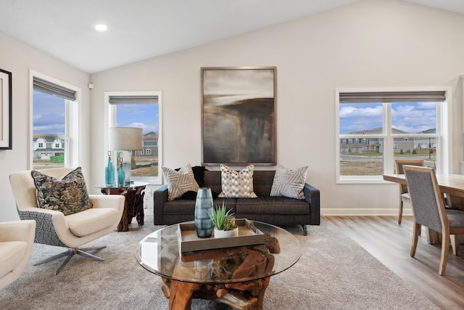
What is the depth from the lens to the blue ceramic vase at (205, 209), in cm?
167.8
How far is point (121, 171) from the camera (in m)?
3.34
